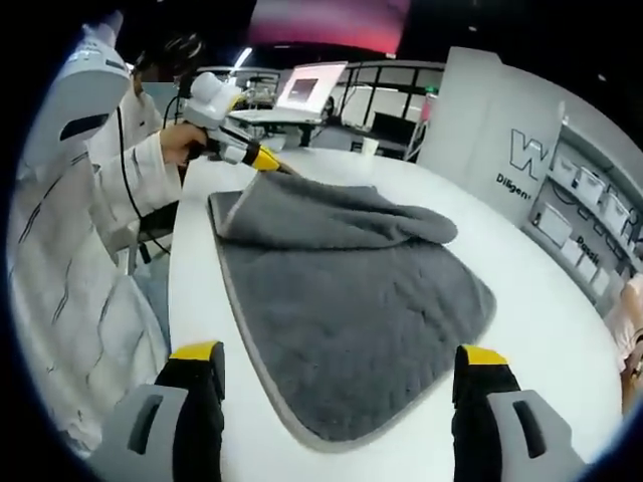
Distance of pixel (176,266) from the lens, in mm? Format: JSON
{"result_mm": 188}

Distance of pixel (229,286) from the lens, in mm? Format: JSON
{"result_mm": 186}

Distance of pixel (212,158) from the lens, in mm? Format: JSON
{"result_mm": 494}

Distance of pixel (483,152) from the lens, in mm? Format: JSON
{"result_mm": 1953}

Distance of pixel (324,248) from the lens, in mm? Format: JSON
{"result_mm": 267}

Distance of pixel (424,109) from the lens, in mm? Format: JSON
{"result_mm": 2191}

